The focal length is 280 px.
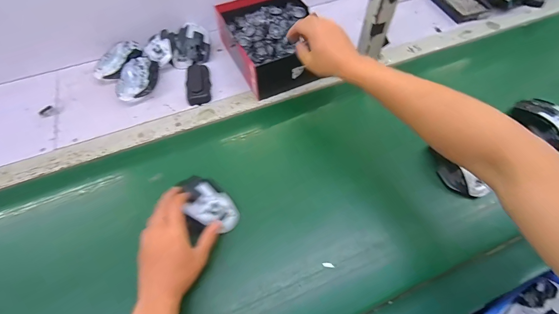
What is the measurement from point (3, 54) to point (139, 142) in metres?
0.71

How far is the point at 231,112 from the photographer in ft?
1.84

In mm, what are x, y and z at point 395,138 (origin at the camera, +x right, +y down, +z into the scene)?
(239, -38, 569)

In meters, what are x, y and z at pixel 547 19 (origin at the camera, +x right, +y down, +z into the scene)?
(0.743, -0.381, 0.765)

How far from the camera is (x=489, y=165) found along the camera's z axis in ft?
1.00

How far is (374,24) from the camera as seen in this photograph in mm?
532

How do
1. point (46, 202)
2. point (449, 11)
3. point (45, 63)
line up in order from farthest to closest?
1. point (45, 63)
2. point (449, 11)
3. point (46, 202)

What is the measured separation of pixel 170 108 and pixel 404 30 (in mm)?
657

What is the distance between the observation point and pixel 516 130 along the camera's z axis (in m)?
0.29

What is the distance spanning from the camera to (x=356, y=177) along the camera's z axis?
2.027ft

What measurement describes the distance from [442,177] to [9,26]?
3.951 feet

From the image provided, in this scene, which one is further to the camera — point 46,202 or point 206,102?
point 206,102

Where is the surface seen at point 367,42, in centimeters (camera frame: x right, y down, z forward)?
(18.0, -23.5, 56.5)

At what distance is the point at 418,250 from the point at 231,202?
1.338 feet

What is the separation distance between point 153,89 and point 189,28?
0.528ft

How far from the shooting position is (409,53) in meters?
0.65

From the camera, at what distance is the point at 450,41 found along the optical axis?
26.59 inches

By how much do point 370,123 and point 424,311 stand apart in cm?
35.0

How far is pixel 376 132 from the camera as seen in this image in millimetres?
583

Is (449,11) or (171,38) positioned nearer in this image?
(171,38)

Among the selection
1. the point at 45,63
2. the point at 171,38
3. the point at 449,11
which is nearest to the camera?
the point at 171,38

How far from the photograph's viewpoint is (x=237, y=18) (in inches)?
25.93
